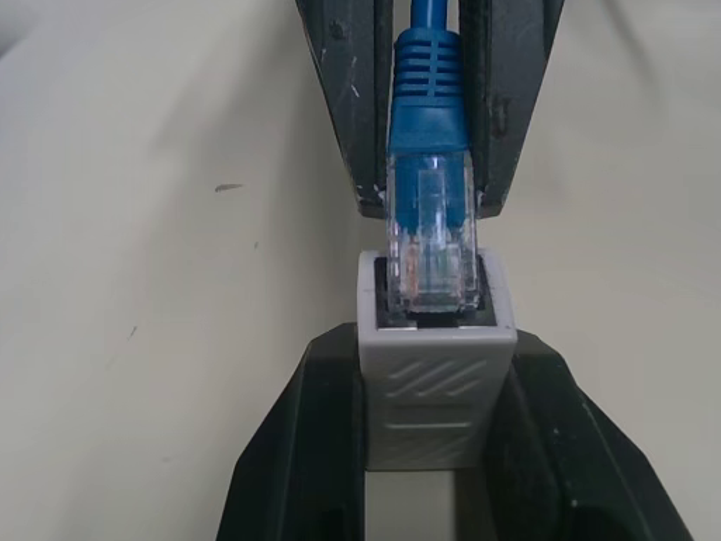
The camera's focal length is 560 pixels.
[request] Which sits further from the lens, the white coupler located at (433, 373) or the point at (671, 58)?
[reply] The point at (671, 58) is further away.
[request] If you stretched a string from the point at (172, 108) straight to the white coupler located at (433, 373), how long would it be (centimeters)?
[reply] My estimate is 13.3 cm.
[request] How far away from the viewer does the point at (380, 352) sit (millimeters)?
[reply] About 71 mm from the camera.
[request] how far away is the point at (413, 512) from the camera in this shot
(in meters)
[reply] Estimated at 0.086 m.
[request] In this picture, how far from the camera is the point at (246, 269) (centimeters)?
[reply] I'd say 12.5 cm.
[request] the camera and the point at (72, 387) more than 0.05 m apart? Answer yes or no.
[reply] yes
